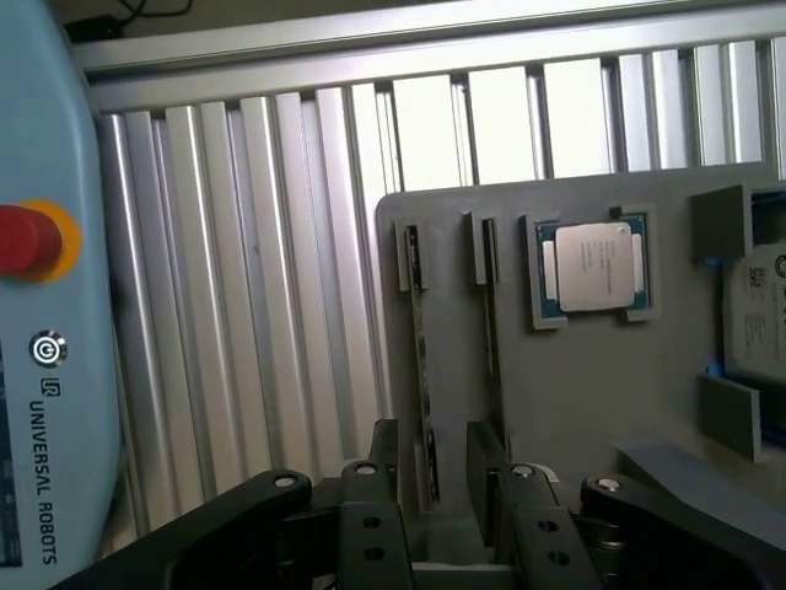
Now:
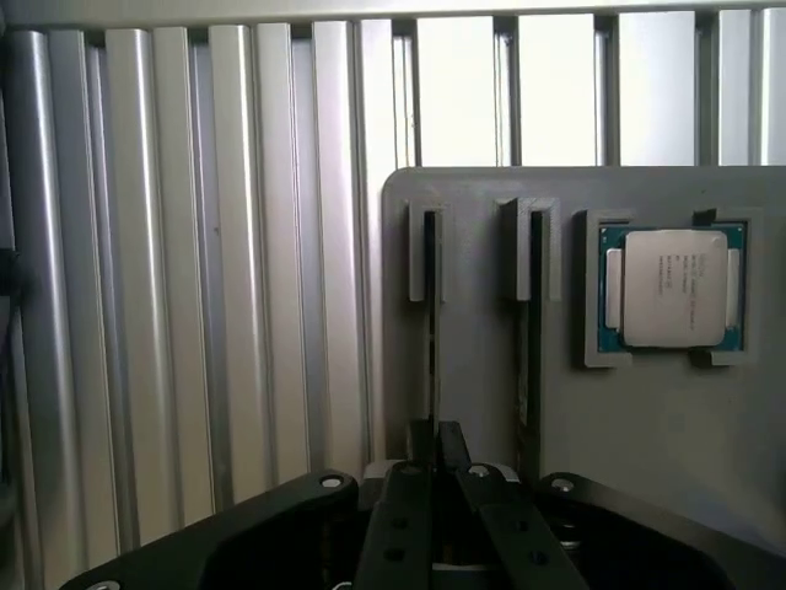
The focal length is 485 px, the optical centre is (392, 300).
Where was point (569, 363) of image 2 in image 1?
[524, 327]
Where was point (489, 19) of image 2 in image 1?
[446, 76]
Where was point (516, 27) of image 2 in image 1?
[468, 80]
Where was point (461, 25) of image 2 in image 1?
[426, 81]
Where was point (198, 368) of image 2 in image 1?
[250, 352]
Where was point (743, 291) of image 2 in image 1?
[647, 265]
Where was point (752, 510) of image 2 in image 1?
[671, 428]
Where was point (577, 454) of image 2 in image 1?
[536, 395]
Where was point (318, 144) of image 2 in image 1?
[326, 179]
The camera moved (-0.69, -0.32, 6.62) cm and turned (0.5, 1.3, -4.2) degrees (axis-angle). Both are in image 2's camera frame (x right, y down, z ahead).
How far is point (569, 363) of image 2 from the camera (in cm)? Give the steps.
Match in image 1: (524, 327)
Lens distortion: small
Without the rotation = (524, 327) rotated by (-0.5, -1.3, 4.2) degrees = (510, 340)
Parallax in x = 510 - 569 = -59 px
Pixels from centre = 510 - 392 = 118 px
Depth = (focal length * move right - pixels from centre * move ahead) / parallax = (485 * (-0.69) - 118 * 6.62) / (-59) = (-334.65 - 781.16) / (-59) = -1115.81 / (-59) = 18.9 cm
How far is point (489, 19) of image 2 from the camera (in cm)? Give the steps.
Match in image 1: (446, 76)
Lens distortion: small
Without the rotation = (446, 76) rotated by (-0.5, -1.3, 4.2) degrees = (451, 86)
Parallax in y = 86 - 19 = 67 px
Pixels from centre = 86 - 300 = -214 px
Depth = (focal length * move down - pixels from centre * move ahead) / parallax = (485 * (-0.32) - (-214) * 6.62) / 67 = (-155.2 - (-1416.68)) / 67 = 1261.48 / 67 = 18.8 cm
